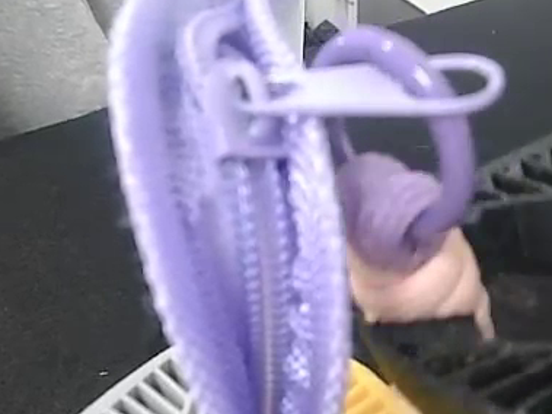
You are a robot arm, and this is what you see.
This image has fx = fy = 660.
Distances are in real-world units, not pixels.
(1) What is the direct line distance between the spot at pixel (x=75, y=293) and the spot at pixel (x=292, y=229)?
Solution: 11.6 in
(2) Give me the depth of the spot at pixel (x=268, y=299).
Solution: 3.3 in
(3) Along the viewing direction, how far away is the spot at pixel (x=184, y=319)?
Solution: 3.1 in
(4) Under 8 in from the camera, the spot at pixel (x=75, y=293)? (Y/N)
Solution: N
(5) Depth ordering question: the spot at pixel (x=292, y=229) in front of the spot at pixel (x=6, y=270) relative to the camera? (Y/N)
Solution: Y
(6) What's the distance from my viewpoint to the spot at pixel (x=98, y=215)?
Solution: 15.8 in
